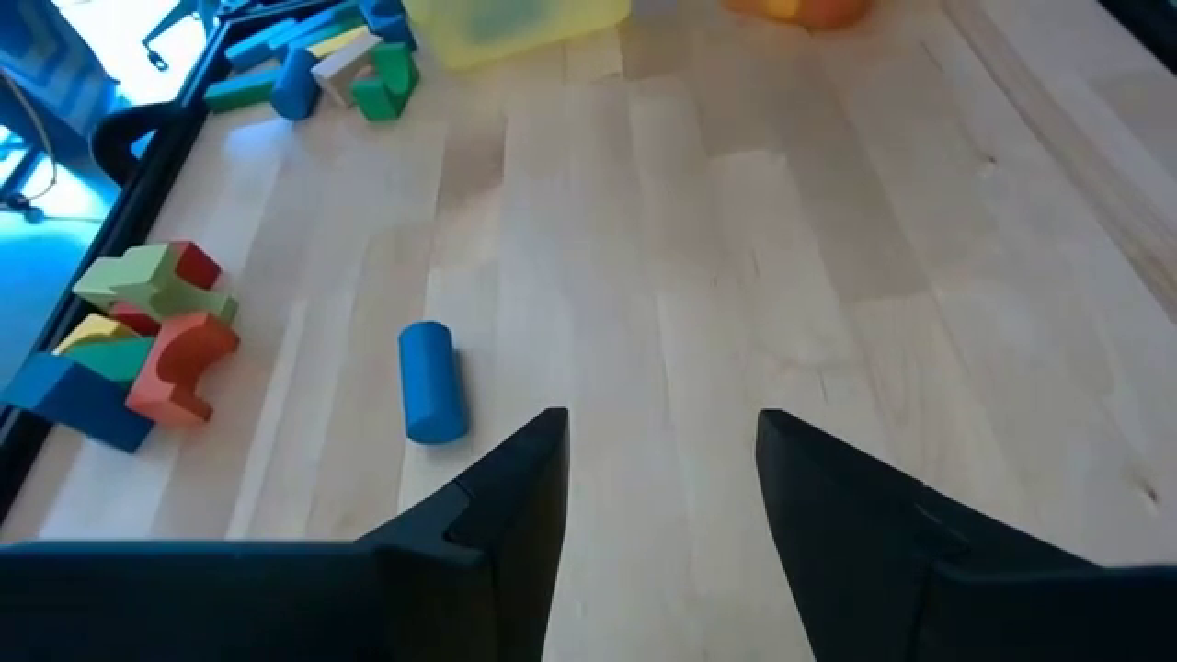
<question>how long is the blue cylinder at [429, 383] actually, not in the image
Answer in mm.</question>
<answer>65 mm or so.</answer>
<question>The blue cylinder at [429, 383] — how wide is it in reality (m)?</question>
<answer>0.031 m or so.</answer>
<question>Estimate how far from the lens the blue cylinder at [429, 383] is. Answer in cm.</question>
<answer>I'd estimate 29.9 cm.</answer>
